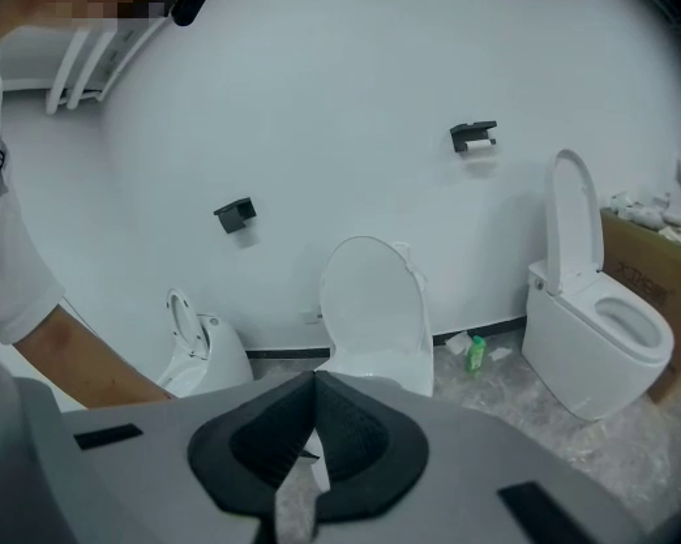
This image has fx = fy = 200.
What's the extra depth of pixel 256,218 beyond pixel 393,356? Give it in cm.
It's 28.6 cm deeper.

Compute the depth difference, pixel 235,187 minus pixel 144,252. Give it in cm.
Just about -24.7 cm.

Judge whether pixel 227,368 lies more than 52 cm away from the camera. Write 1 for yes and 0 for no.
1

